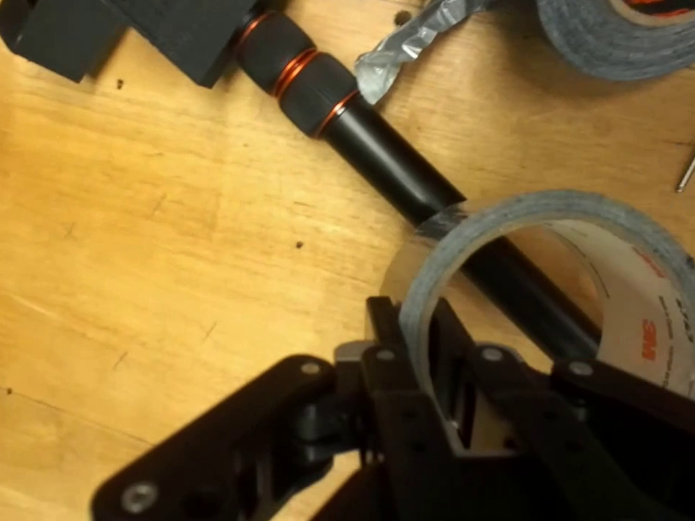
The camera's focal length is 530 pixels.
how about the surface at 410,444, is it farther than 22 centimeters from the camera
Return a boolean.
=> False
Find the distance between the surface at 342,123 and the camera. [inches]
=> 9.9 inches.
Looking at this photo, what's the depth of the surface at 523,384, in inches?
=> 4.6 inches.
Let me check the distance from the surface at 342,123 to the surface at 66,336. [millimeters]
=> 235 millimeters.
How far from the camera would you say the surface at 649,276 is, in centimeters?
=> 16.9 centimeters.
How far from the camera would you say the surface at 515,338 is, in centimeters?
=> 30.4 centimeters.
